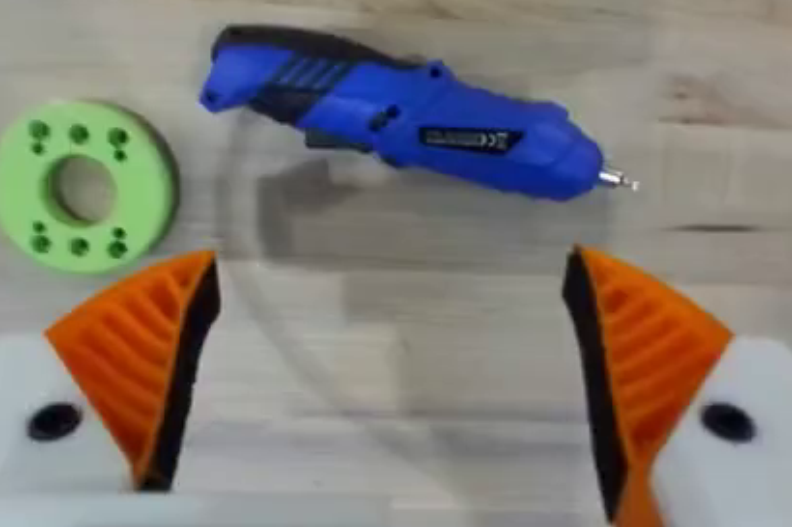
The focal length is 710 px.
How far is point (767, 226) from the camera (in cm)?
40.4
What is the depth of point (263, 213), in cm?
38.6
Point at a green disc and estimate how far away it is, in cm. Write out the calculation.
Pixel: (76, 128)
Endpoints: (84, 103), (84, 271)
Span in the image = 271 - 103 = 168 px
Actual span: about 8.6 cm
Depth = focal length * actual span / span in the image = 710 * 8.6 / 168 = 36.3 cm
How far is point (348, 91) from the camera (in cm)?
32.9
